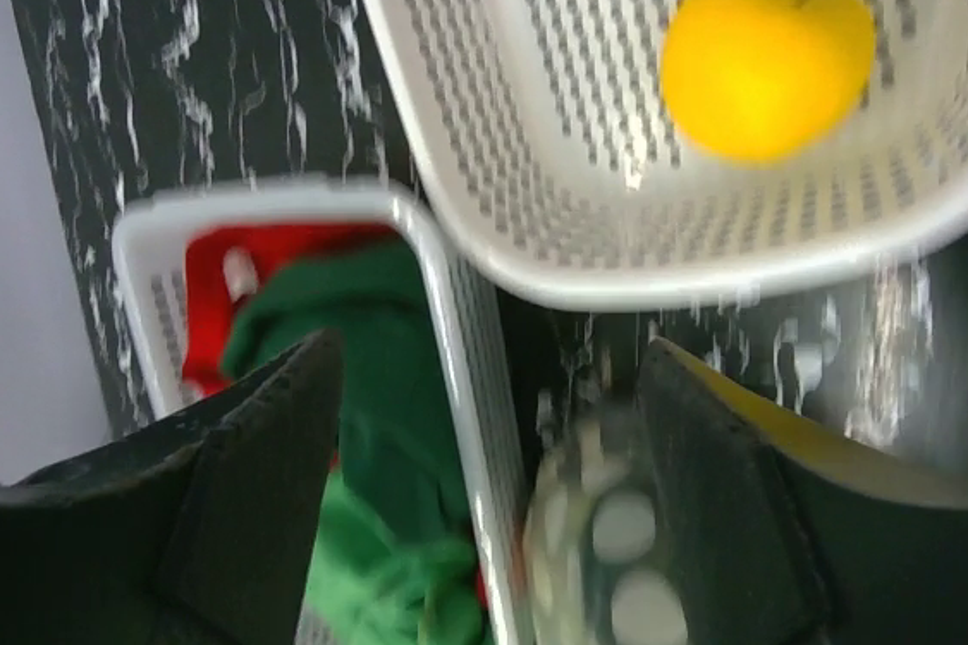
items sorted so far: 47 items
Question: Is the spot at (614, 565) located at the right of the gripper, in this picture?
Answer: Yep.

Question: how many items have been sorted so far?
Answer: 47 items have been sorted so far.

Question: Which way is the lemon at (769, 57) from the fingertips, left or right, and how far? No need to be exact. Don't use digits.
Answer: Right by ten centimetres.

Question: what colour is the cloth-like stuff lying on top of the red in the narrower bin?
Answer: green

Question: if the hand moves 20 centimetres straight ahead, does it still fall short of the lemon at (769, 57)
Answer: Nope.

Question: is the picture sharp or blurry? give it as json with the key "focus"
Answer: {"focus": "blurry"}

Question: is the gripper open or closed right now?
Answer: the gripper is open, with a wide gap between its fingers.

